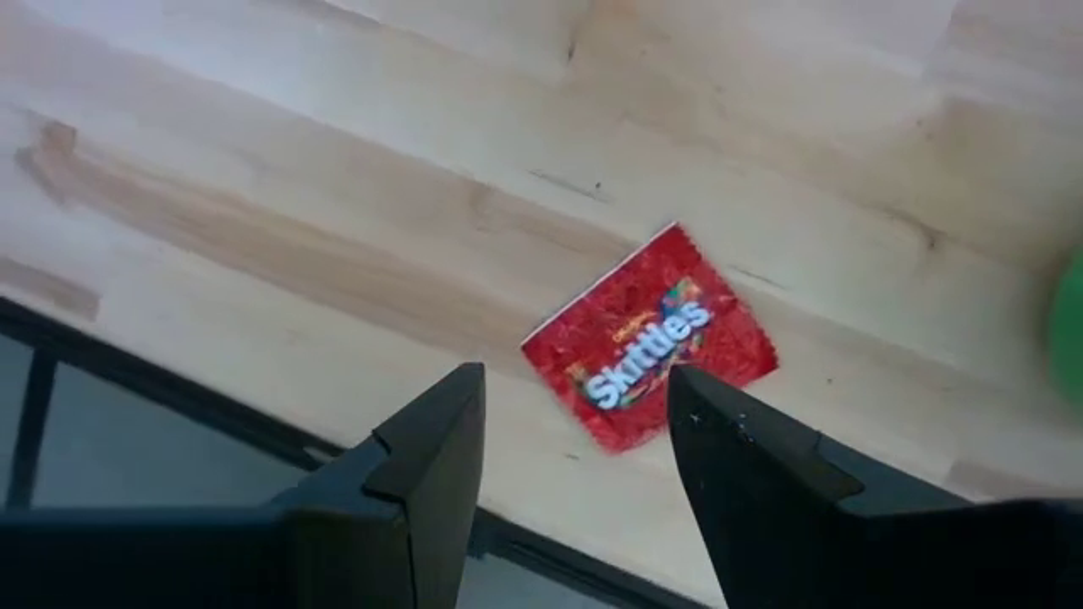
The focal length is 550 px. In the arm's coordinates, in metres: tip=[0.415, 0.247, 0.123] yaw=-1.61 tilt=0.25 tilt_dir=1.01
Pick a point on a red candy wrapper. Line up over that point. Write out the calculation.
Red candy wrapper: at (660, 315)
Spot straight below the gripper: (629, 280)
Gap right in the picture ≈ 0.014 m
Gap up in the picture ≈ -0.013 m
Picture right, in the arm's axes = (cos(yaw), sin(yaw)) = (cos(-1.61), sin(-1.61)) = (-0.039, -0.999)
Picture up, in the arm's axes = (-sin(yaw), cos(yaw)) = (0.999, -0.039)
Move = gap right × picture right + gap up × picture up = 0.014 × (-0.039, -0.999) + (-0.013) × (0.999, -0.039) = (-0.014, -0.013) m
Target = tip + move = (0.415, 0.247) + (-0.014, -0.013) = (0.401, 0.234) m
Length of the move = √((-0.014)² + (-0.013)²) = 0.019 m
Lined up to begin with (within 0.02 m)? 0.019 < 0.02, so yes
